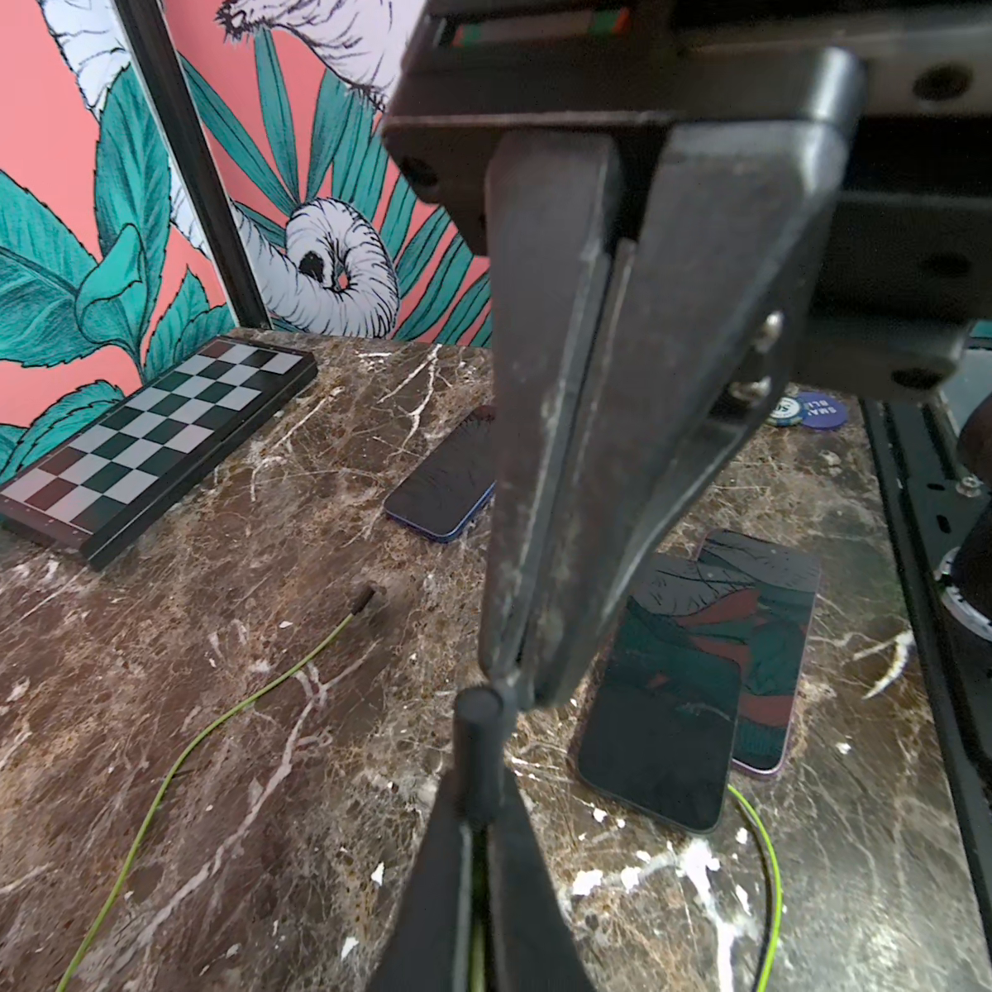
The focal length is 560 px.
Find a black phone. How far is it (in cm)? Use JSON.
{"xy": [653, 752], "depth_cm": 29.3}
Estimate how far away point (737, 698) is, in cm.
30.7
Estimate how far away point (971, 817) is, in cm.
26.0
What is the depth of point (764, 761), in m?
0.282
